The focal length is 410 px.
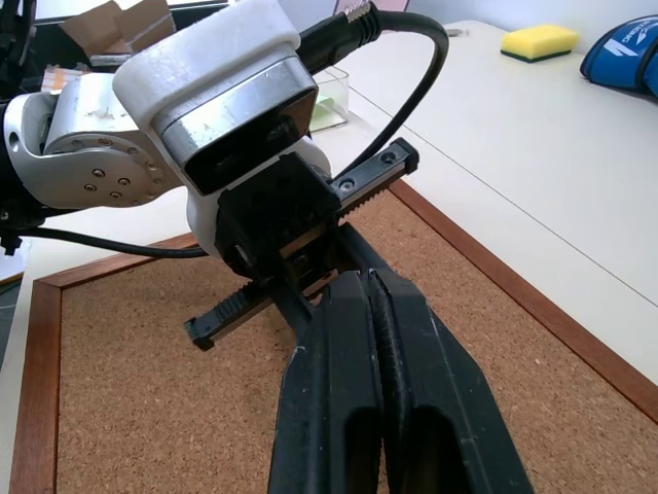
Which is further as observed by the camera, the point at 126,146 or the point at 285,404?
the point at 126,146

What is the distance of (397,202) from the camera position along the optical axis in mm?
332

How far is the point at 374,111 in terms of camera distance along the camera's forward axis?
494 millimetres

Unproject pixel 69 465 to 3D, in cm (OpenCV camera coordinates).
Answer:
(-11.6, 9.9, 18.3)

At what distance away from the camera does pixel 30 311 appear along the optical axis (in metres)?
0.254

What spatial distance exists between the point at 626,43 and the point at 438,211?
0.391 m

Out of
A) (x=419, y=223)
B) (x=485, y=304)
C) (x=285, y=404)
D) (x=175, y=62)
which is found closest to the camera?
(x=285, y=404)

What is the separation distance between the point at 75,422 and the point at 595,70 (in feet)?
2.139

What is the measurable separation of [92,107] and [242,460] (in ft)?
0.549

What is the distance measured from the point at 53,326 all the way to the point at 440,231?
0.263 m

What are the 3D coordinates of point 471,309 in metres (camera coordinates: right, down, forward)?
(0.089, 0.037, 0.243)

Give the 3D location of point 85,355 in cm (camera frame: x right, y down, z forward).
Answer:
(-13.6, 6.1, 22.9)

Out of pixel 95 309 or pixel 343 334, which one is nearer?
pixel 343 334

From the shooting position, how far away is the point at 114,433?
19.3cm

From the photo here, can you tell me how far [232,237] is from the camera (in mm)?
148

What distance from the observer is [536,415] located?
7.56 inches

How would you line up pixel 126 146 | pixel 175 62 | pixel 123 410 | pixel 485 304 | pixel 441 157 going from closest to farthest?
pixel 175 62 → pixel 126 146 → pixel 123 410 → pixel 485 304 → pixel 441 157

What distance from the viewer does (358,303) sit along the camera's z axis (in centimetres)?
7.5

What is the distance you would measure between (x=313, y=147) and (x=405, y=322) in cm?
10.4

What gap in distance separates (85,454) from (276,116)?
0.598ft

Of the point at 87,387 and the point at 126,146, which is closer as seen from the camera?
the point at 126,146

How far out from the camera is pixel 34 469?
0.595ft

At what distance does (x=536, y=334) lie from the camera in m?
0.227
